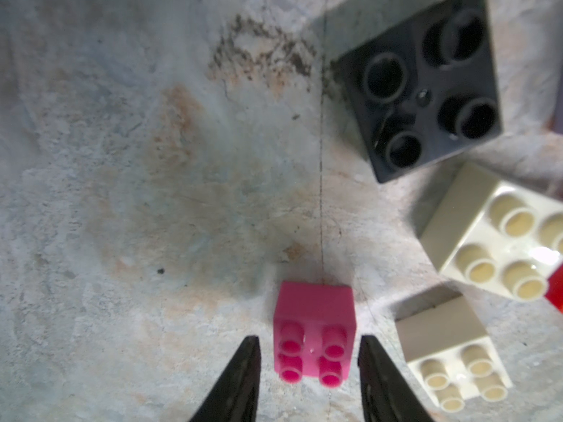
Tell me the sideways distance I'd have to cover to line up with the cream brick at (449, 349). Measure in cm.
That's 5.4 centimeters right.
